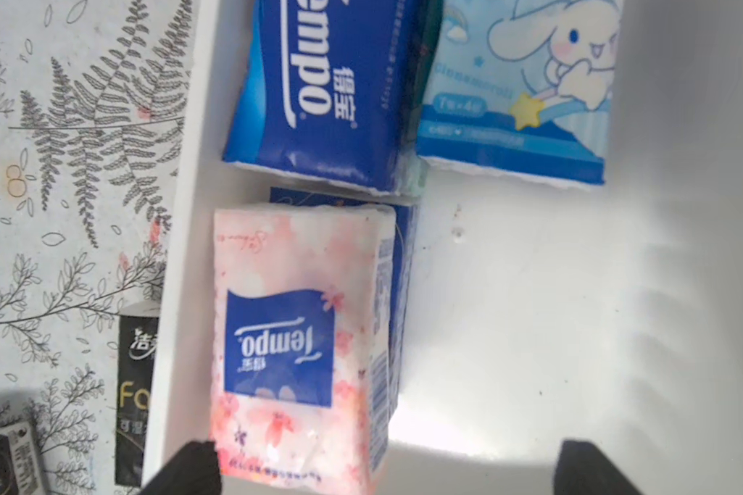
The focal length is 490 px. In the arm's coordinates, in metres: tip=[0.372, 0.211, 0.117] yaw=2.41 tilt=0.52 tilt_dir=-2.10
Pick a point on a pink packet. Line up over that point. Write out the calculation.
Pink packet: pixel (300, 349)
Spot straight below the gripper: (417, 341)
Error right in the image ≈ -0.029 m
Error up in the image ≈ 0.011 m
Image right, in the arm's axes = (cos(yaw), sin(yaw)) = (cos(2.41), sin(2.41)) = (-0.744, 0.668)
Image up, in the arm's axes = (-sin(yaw), cos(yaw)) = (-0.668, -0.744)
Move = error right · image right + error up · image up = -0.029 · (-0.744, 0.668) + 0.011 · (-0.668, -0.744) = (0.014, -0.028) m
Goal = tip + move = (0.372, 0.211) + (0.014, -0.028) = (0.386, 0.183) m
Distance to move = √(0.014² + (-0.028)²) = 0.031 m
Lined up before moving (within 0.02 m)? 0.031 ≥ 0.02, so no
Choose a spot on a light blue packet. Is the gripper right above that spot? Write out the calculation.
Light blue packet: pixel (526, 35)
Spot straight below the gripper: (417, 341)
Error right in the image ≈ 0.031 m
Error up in the image ≈ 0.090 m
Image right, in the arm's axes = (cos(yaw), sin(yaw)) = (cos(2.41), sin(2.41)) = (-0.744, 0.668)
Image up, in the arm's axes = (-sin(yaw), cos(yaw)) = (-0.668, -0.744)
Move = error right · image right + error up · image up = 0.031 · (-0.744, 0.668) + 0.090 · (-0.668, -0.744) = (-0.083, -0.046) m
Goal = tip + move = (0.372, 0.211) + (-0.083, -0.046) = (0.289, 0.165) m
Distance to move = √((-0.083)² + (-0.046)²) = 0.095 m
Lined up (within 0.02 m)? 0.095 ≥ 0.02, so no
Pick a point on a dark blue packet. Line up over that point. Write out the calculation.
Dark blue packet: pixel (331, 35)
Spot straight below the gripper: (417, 341)
Error right in the image ≈ -0.021 m
Error up in the image ≈ 0.092 m
Image right, in the arm's axes = (cos(yaw), sin(yaw)) = (cos(2.41), sin(2.41)) = (-0.744, 0.668)
Image up, in the arm's axes = (-sin(yaw), cos(yaw)) = (-0.668, -0.744)
Move = error right · image right + error up · image up = -0.021 · (-0.744, 0.668) + 0.092 · (-0.668, -0.744) = (-0.046, -0.082) m
Goal = tip + move = (0.372, 0.211) + (-0.046, -0.082) = (0.326, 0.129) m
Distance to move = √((-0.046)² + (-0.082)²) = 0.094 m
Lined up before moving (within 0.02 m)? 0.094 ≥ 0.02, so no
